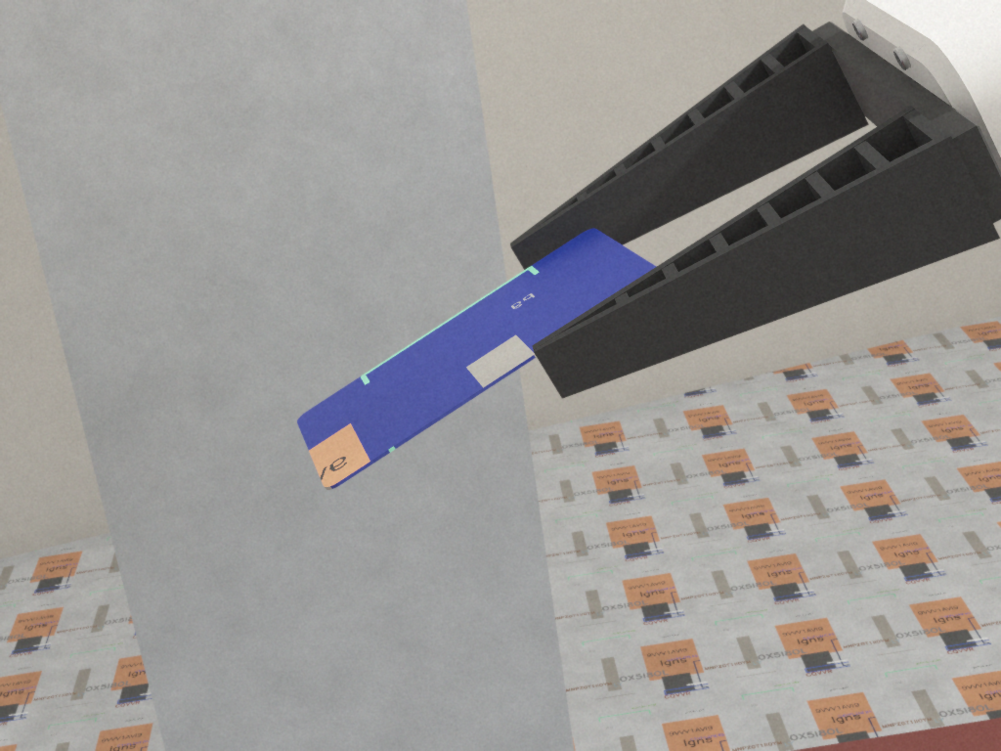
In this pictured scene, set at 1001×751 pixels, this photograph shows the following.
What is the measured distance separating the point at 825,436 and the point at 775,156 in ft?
8.297

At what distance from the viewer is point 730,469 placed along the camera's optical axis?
2.821m

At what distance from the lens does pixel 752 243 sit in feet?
1.076

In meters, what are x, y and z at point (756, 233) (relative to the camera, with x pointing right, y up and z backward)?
(0.050, 0.028, -0.329)

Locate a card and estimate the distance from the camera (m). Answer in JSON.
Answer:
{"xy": [462, 356], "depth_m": 0.384}

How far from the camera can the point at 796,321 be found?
123.88 inches

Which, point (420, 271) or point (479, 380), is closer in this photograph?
point (479, 380)

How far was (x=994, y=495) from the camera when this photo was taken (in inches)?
103.05

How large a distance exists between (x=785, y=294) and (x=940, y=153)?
0.040m

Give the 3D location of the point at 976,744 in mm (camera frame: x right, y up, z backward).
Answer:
(190, -148, -678)

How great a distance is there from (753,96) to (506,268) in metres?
2.555

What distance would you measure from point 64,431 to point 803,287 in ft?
8.646

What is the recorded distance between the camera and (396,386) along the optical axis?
391 mm

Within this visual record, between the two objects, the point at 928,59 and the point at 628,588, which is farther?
the point at 628,588

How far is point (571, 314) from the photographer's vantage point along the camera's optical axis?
1.215 feet

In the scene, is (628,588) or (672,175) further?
(628,588)

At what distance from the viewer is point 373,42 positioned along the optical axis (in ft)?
5.242

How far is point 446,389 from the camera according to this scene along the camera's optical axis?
37.2 cm
